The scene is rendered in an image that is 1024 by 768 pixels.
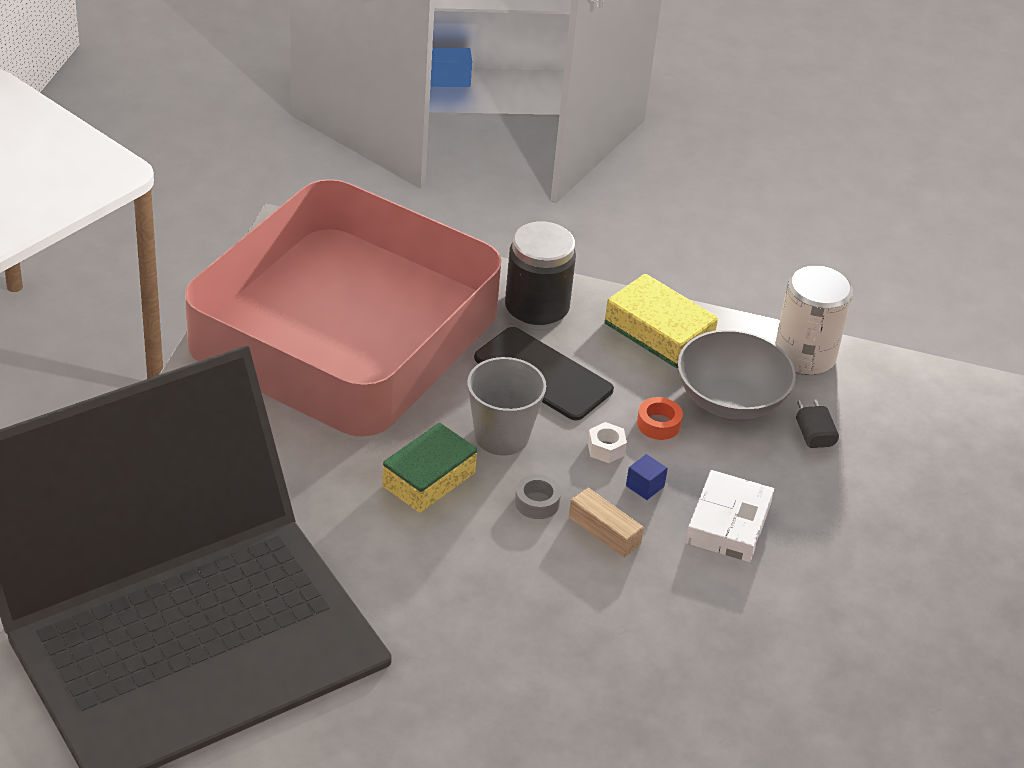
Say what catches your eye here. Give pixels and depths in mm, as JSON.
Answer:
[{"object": "can", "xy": [814, 318], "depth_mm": 2214}, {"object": "charger", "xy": [817, 426], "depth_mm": 2177}]

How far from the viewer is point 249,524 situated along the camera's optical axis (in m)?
2.007

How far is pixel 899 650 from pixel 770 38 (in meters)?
2.566

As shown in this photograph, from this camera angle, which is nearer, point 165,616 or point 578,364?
point 165,616

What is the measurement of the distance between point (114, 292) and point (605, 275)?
35.57 inches

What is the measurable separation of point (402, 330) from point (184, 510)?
1.361ft

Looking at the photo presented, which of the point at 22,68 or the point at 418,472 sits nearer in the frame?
the point at 418,472

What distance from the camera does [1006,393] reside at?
89.66 inches

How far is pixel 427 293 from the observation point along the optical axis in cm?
233.1

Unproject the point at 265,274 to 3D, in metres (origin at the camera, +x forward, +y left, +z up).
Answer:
(2.336, 0.294, 0.131)

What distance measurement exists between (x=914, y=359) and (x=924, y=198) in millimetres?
1684

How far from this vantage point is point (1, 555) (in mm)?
1884

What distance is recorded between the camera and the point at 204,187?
3.781 m

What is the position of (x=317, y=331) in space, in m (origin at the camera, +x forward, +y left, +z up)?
(2.267, 0.225, 0.061)

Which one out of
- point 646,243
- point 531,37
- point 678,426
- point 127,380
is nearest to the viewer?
point 678,426

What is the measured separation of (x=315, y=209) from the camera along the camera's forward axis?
7.809 ft

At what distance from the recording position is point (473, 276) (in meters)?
2.332

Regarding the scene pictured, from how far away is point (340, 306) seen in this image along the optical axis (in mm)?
2303
